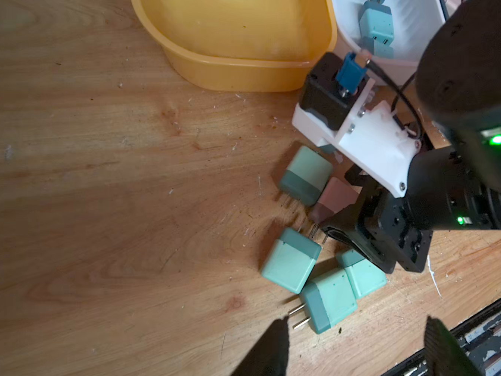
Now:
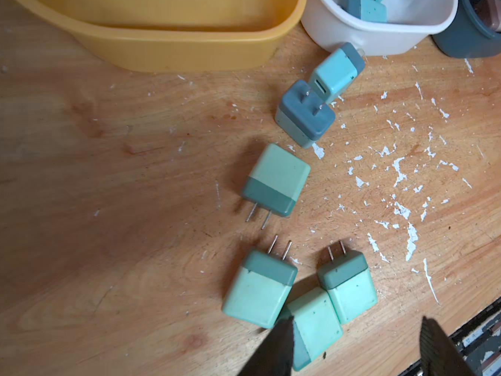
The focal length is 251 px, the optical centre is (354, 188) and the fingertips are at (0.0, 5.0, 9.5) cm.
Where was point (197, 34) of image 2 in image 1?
[254, 61]
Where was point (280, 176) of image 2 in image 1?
[310, 170]
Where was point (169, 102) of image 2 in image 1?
[228, 113]
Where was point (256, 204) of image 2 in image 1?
[289, 194]
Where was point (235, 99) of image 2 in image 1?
[275, 113]
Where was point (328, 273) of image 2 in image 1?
[345, 253]
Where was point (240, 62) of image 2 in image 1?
[282, 85]
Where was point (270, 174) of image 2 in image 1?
[303, 168]
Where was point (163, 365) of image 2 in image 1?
[209, 319]
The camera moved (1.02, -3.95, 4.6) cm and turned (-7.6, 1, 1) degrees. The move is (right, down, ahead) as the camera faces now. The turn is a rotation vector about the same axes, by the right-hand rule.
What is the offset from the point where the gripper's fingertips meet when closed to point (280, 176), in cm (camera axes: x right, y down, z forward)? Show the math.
Match in image 1: (310, 170)
Lens distortion: small
Corrected for the turn = (310, 170) rotated by (7.6, -1, -1) degrees = (304, 137)
Shift in y = 137 - 176 = -39 px
Pixels from centre = 137 - 188 = -51 px
Depth = (focal length * move down - pixels from centre * move ahead) / shift = (251 * (-3.95) - (-51) * 4.6) / (-39) = (-991.45 - (-234.6)) / (-39) = -756.85 / (-39) = 19.4 cm
Right of the camera = (x - centre x) * depth / focal length = (280 - 354) * 19.4 / 251 = -5.7 cm
Down from the camera = (y - centre y) * depth / focal length = (176 - 188) * 19.4 / 251 = -0.9 cm
From the fingertips = (right, down, depth) - fingertips = (-5.7, -0.9, 19.4) - (0.0, 5.0, 9.5) = (-5.7, -5.9, 9.9) cm
Would the fingertips close on that exact spot? no
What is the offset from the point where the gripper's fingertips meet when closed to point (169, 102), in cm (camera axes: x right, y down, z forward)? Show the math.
Match in image 1: (228, 113)
Lens distortion: small
Corrected for the turn = (228, 113) rotated by (7.6, -1, -1) degrees = (214, 77)
Shift in x = 214 - 169 = 45 px
Pixels from centre = 214 - 354 = -140 px
Depth = (focal length * move right - pixels from centre * move ahead) / shift = (251 * 1.02 - (-140) * 4.6) / 45 = (256.02 - (-644)) / 45 = 900.02 / 45 = 20.0 cm
Right of the camera ~ -14.8 cm
Down from the camera ~ -6.4 cm
From the fingertips = (right, down, depth) - fingertips = (-14.8, -6.4, 20.0) - (0.0, 5.0, 9.5) = (-14.8, -11.4, 10.5) cm
Would the fingertips close on that exact spot? no
